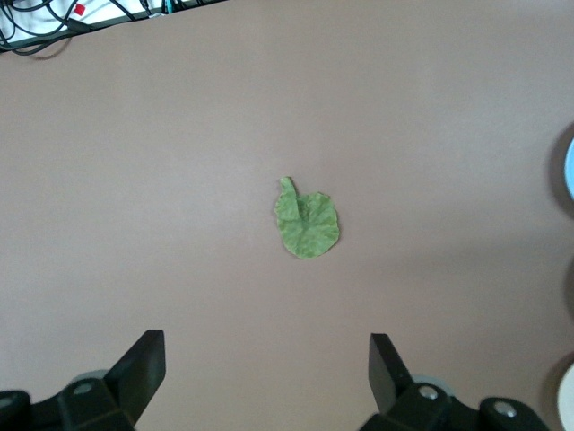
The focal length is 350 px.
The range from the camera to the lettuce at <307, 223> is 61 cm.
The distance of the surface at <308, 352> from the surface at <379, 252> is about 22 cm.
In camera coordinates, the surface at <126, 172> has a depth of 64 cm.
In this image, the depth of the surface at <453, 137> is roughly 58 cm.
